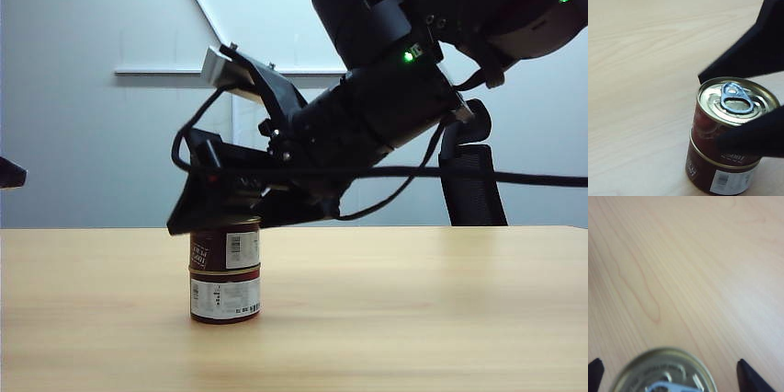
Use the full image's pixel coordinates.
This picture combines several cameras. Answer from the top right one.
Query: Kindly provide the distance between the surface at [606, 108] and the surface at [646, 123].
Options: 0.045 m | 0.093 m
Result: 0.045 m
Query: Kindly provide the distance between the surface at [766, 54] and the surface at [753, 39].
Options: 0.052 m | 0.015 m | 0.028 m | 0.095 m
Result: 0.015 m
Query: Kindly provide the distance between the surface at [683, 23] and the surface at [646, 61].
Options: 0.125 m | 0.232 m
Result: 0.125 m
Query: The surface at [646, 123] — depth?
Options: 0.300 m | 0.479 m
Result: 0.300 m
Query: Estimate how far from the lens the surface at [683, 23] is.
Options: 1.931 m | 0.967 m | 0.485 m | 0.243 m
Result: 0.485 m
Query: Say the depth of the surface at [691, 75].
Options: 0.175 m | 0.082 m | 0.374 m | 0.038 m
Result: 0.374 m
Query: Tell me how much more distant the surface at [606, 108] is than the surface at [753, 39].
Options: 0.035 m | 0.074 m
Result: 0.074 m
